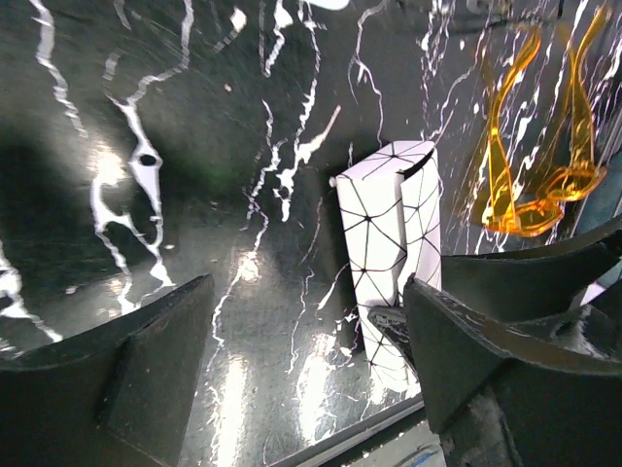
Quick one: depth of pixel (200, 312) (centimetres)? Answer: 13.2 centimetres
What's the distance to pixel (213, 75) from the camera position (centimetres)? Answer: 15.0 centimetres
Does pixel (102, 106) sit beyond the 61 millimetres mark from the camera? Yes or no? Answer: Yes
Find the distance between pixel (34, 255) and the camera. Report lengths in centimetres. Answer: 13.2 centimetres
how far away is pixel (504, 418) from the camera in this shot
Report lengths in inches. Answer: 2.8 inches
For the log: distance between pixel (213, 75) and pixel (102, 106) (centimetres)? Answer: 4.3 centimetres
